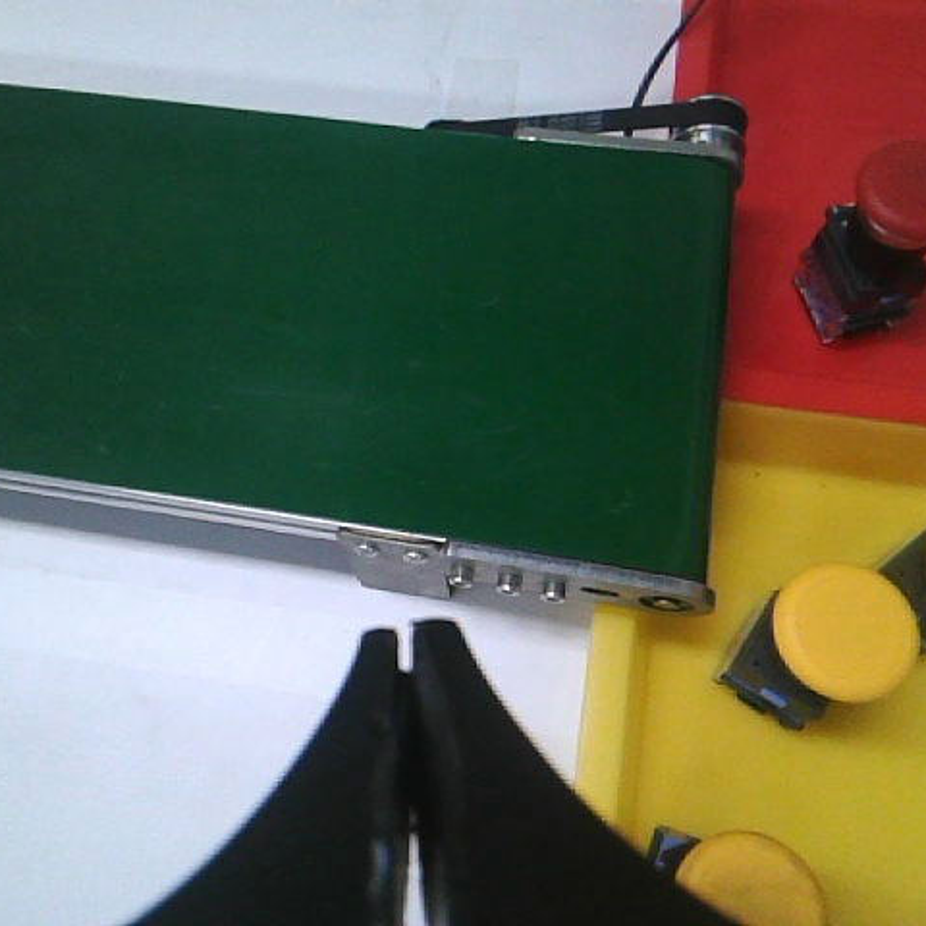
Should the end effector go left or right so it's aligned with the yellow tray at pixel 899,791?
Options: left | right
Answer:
right
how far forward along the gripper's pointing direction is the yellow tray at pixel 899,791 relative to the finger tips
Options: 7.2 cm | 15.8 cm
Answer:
15.8 cm
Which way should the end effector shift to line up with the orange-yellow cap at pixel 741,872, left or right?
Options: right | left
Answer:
right
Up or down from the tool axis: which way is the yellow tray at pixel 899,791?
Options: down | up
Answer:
down
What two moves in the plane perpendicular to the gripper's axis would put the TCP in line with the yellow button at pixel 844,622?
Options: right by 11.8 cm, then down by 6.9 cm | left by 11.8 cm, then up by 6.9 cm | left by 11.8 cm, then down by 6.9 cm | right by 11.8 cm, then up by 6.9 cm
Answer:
right by 11.8 cm, then down by 6.9 cm
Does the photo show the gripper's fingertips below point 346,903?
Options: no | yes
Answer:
no
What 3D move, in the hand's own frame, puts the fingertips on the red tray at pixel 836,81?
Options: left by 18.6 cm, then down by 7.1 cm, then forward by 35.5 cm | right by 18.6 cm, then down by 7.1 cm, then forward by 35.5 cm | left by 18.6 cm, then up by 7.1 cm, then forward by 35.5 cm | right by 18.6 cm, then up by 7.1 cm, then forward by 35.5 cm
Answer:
right by 18.6 cm, then up by 7.1 cm, then forward by 35.5 cm
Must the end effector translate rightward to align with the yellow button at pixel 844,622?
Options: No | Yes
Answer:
Yes
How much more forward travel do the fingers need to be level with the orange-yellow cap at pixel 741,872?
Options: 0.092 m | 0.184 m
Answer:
0.092 m
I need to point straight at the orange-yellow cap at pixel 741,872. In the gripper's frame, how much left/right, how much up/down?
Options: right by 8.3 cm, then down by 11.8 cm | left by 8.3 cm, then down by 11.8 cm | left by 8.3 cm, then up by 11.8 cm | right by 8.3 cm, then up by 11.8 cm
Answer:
right by 8.3 cm, then down by 11.8 cm
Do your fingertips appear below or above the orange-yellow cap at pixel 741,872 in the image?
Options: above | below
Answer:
above
